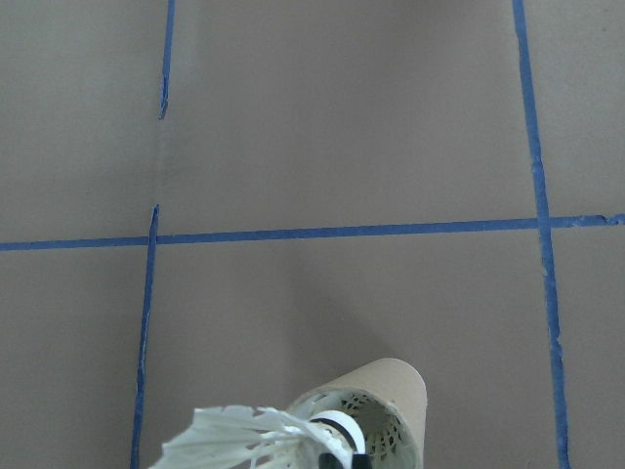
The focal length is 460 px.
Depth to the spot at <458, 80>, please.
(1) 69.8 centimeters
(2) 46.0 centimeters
(2) 46.0 centimeters
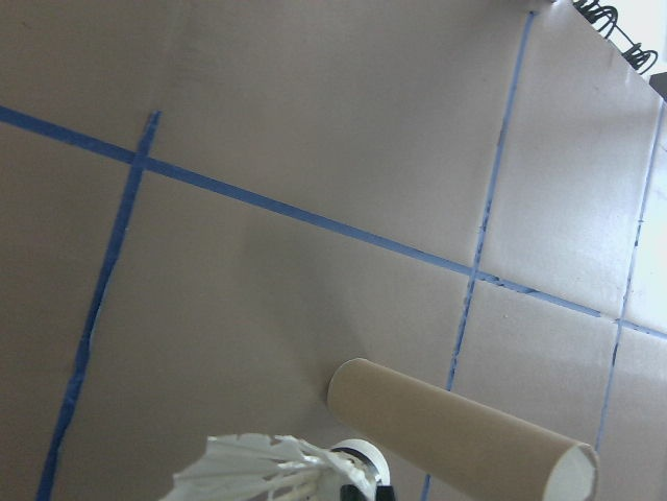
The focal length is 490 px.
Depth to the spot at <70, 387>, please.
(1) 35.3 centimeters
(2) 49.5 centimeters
(1) 35.3 centimeters
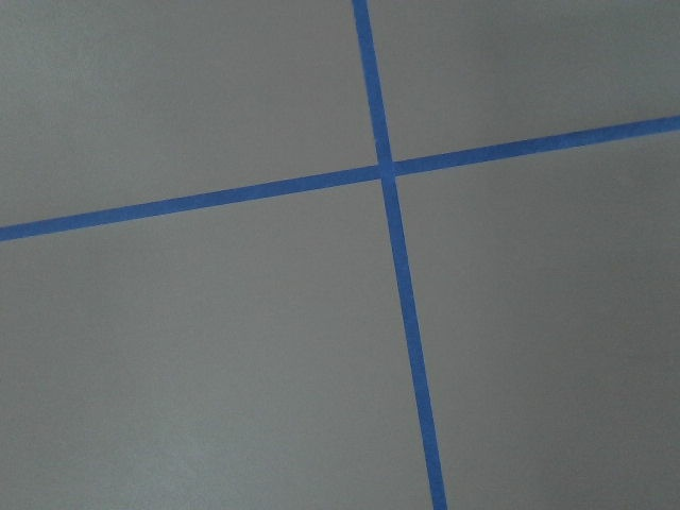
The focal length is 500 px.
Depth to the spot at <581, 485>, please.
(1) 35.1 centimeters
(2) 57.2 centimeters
(1) 35.1 centimeters
